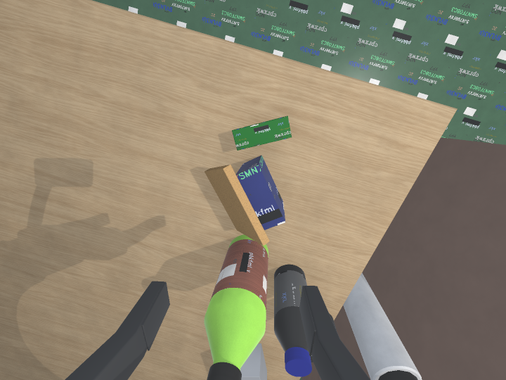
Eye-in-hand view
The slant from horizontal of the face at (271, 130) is 0°.
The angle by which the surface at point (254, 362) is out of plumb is 0°.
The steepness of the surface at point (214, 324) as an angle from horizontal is 60°.
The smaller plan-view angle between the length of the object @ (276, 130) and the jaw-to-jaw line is 15°.
